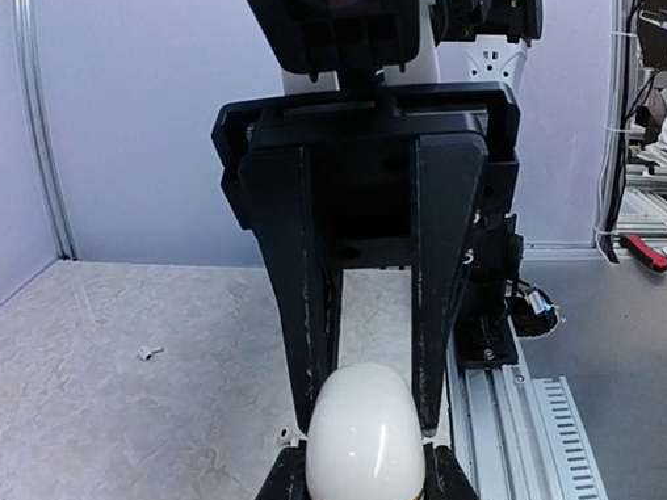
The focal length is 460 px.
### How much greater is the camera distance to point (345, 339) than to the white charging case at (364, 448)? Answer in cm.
47

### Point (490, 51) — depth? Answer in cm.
44

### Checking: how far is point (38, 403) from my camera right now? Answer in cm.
45

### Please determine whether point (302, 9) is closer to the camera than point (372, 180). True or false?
True.

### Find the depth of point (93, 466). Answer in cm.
37

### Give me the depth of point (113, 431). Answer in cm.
42

